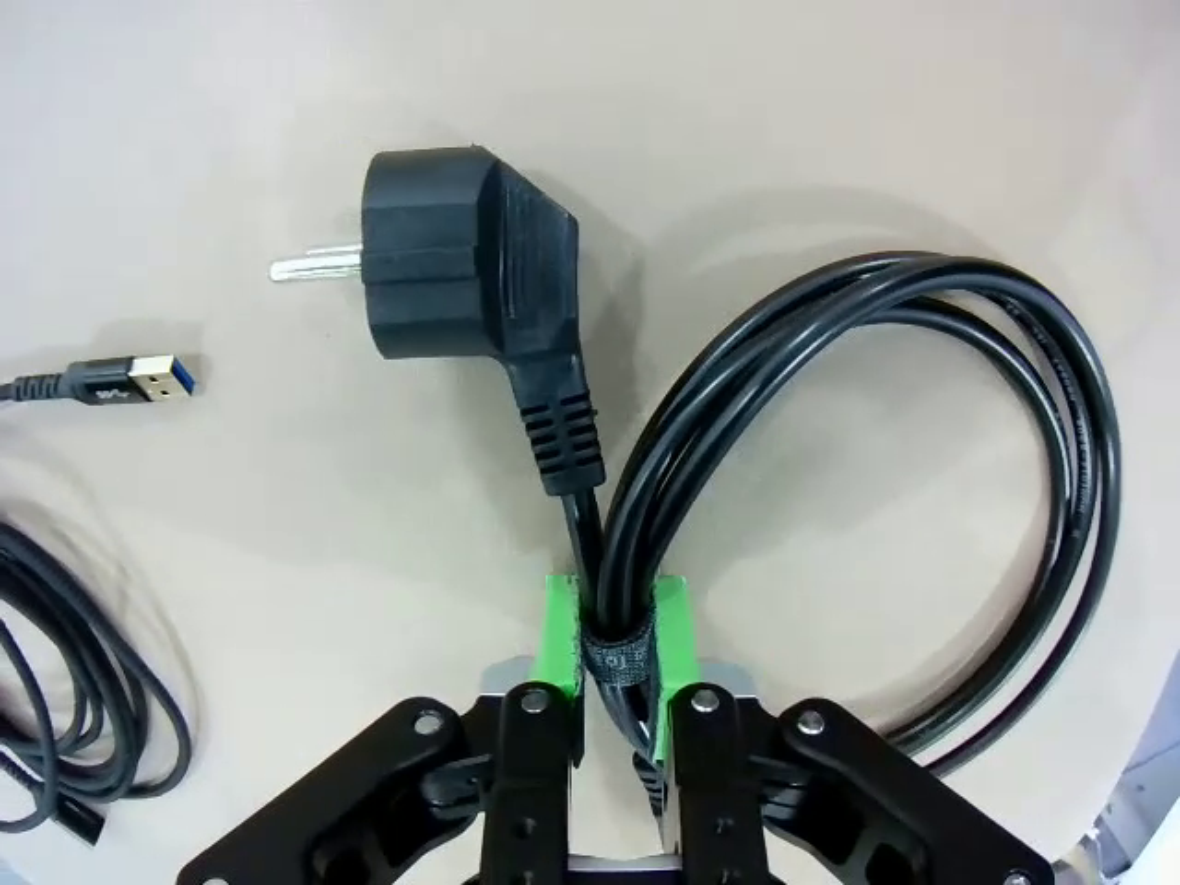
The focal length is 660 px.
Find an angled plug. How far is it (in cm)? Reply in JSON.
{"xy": [471, 242], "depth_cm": 9.6}
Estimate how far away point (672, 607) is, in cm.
13.0
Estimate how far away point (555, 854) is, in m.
0.072
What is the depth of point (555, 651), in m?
0.118
